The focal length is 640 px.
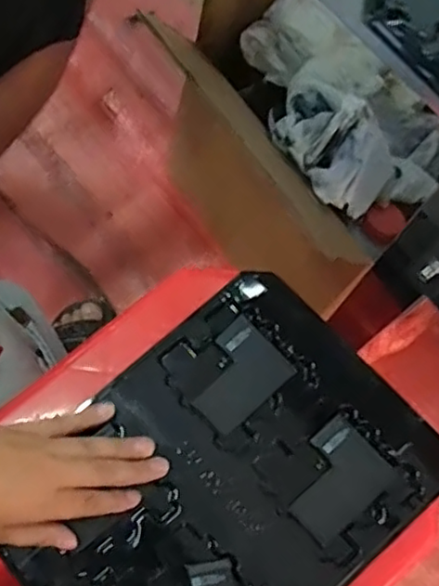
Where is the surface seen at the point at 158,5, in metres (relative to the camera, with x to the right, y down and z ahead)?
(-0.134, -0.596, 1.375)

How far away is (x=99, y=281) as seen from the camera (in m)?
1.089

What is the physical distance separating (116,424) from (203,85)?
447 mm

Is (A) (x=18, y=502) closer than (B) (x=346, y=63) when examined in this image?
Yes

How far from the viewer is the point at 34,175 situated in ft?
3.849

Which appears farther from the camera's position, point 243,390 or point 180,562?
point 243,390

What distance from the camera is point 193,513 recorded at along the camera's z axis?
0.449 m

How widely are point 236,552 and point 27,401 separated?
0.672 ft

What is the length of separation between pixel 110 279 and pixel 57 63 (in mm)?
399

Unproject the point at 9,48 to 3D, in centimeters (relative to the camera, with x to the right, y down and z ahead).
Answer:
(-22.6, -26.1, 68.2)

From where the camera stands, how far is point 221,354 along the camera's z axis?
1.634 feet

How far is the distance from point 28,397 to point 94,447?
4.69 inches

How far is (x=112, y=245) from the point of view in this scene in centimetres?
111.5

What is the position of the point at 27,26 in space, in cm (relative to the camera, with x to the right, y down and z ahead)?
(-20.7, -28.4, 68.4)

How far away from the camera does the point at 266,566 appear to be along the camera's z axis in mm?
444

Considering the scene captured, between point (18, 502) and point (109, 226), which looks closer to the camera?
point (18, 502)

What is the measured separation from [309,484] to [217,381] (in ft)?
0.328

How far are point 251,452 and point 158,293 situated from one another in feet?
0.549

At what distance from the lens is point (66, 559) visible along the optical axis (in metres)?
0.428

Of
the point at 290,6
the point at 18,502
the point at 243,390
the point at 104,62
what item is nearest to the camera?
the point at 18,502

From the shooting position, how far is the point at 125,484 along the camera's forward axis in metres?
0.429

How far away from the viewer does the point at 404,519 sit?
46.8 cm

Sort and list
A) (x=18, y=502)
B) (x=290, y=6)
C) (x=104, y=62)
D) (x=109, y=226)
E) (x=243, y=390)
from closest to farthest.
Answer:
(x=18, y=502), (x=243, y=390), (x=290, y=6), (x=109, y=226), (x=104, y=62)
